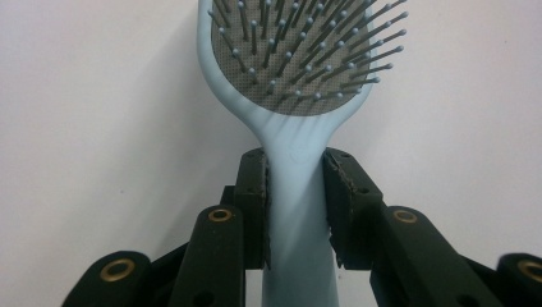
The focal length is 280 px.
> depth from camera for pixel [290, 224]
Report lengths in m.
Roughly 0.084 meters.
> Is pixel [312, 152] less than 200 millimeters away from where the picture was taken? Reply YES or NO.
YES.
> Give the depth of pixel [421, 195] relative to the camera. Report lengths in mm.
Roughly 154 millimeters.
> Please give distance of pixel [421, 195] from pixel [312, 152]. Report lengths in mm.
Roughly 97 millimeters.
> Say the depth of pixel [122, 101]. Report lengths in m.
Roughly 0.169 meters.
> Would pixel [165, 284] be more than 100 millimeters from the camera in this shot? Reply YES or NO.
NO.
